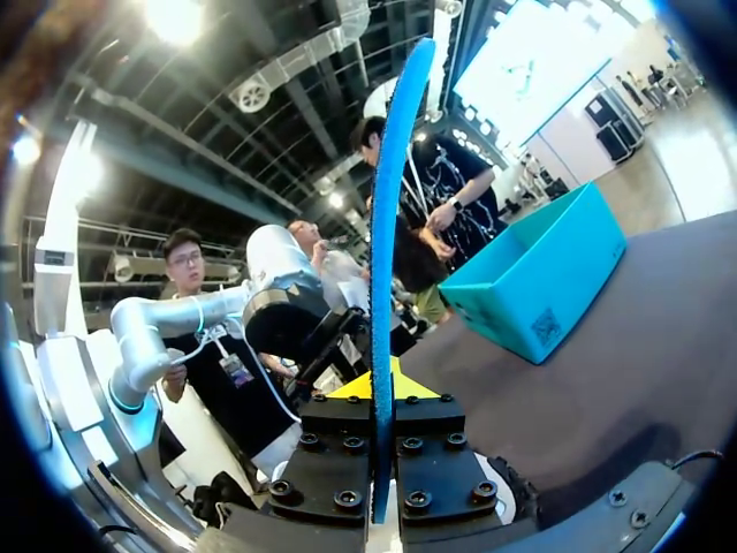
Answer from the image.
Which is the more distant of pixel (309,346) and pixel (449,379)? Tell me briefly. That's pixel (449,379).
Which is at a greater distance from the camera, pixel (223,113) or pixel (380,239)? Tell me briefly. Farther: pixel (223,113)
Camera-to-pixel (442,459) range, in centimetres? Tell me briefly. It's 5.7 centimetres away.
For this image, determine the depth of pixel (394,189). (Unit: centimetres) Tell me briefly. 6.2 centimetres or so.
